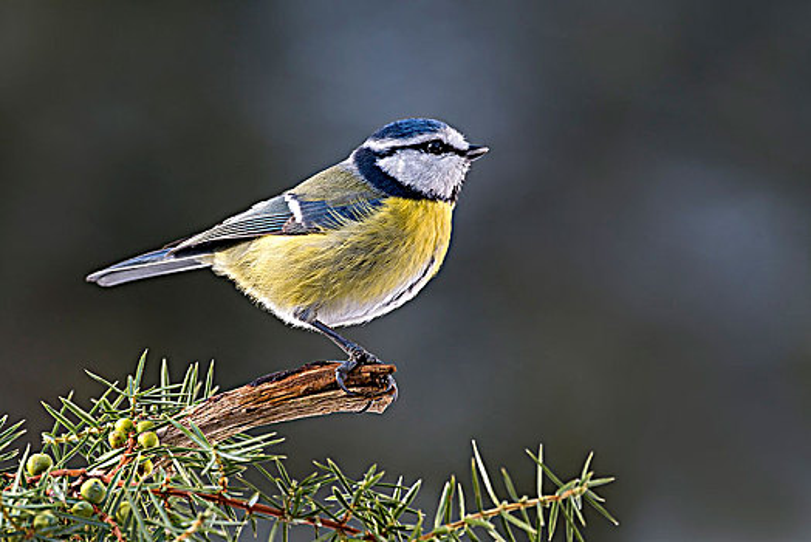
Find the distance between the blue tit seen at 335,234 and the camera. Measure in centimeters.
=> about 35.4 cm
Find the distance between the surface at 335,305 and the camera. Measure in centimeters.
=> about 34.9 cm
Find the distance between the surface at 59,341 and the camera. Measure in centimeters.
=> about 46.1 cm
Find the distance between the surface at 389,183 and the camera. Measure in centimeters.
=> about 36.8 cm
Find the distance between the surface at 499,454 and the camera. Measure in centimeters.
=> about 46.5 cm
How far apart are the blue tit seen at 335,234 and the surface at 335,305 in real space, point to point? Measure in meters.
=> about 0.019 m
